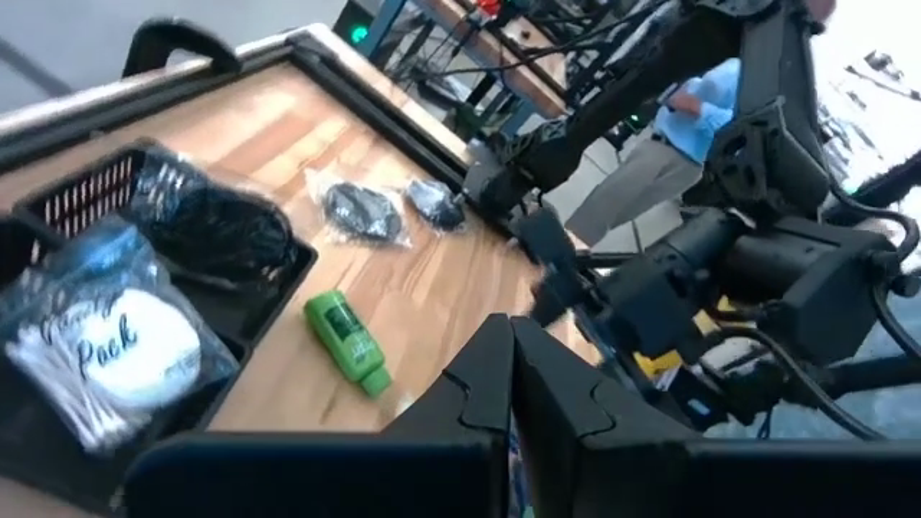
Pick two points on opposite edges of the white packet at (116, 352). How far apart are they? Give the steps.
Physical size: about 11.3 cm
Edge pixels: (48, 259), (161, 413)
Size in pixels = sqrt((161 - 48)^2 + (413 - 259)^2) = 191 px
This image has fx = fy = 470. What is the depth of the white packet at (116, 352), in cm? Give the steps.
Depth = focal length * physical size / size in pixels = 470 * 11.3 / 191 = 27.8 cm
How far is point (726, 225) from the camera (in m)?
0.32
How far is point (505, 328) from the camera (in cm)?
9.5
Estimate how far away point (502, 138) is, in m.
0.89
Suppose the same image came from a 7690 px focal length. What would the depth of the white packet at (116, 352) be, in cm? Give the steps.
Depth = focal length * physical size / size in pixels = 7690 * 11.3 / 191 = 455.0 cm
